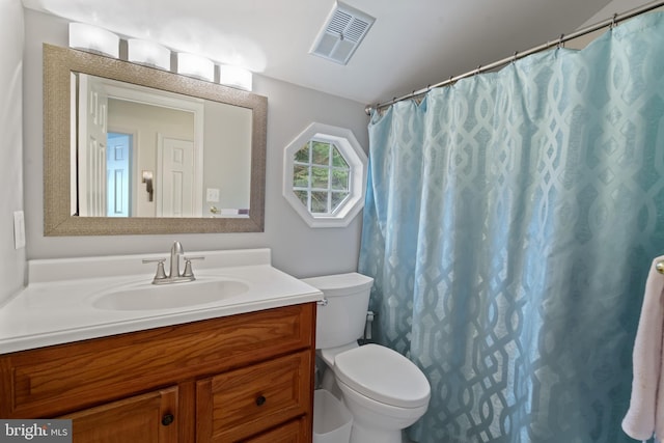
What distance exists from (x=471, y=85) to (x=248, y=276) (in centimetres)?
140

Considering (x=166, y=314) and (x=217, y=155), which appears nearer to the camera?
(x=166, y=314)

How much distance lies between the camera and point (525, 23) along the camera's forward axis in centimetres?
147

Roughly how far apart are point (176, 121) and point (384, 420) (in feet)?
5.42

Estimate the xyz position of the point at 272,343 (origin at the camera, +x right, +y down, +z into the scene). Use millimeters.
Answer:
(-224, 460, 1114)

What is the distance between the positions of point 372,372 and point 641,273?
1092 millimetres

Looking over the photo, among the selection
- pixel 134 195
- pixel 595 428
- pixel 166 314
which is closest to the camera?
pixel 166 314

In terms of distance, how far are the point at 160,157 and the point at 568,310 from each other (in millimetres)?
1810

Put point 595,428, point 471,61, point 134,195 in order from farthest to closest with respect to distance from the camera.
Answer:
1. point 471,61
2. point 134,195
3. point 595,428

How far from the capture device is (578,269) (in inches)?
42.8

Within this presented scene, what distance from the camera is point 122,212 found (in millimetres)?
1312

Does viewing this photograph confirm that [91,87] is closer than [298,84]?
Yes

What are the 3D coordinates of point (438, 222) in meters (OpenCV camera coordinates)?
(0.56, 0.01, 1.55)

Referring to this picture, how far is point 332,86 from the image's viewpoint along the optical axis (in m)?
1.78

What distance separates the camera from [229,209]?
5.12 ft

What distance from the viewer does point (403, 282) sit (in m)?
1.78

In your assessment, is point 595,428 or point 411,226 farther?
point 411,226

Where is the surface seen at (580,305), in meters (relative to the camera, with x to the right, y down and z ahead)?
(0.91, 0.31, 1.09)

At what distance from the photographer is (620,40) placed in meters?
1.01

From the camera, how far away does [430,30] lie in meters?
1.48

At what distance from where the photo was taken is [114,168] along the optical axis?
1.30 m

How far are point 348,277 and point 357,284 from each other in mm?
160

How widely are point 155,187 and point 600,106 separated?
5.96ft
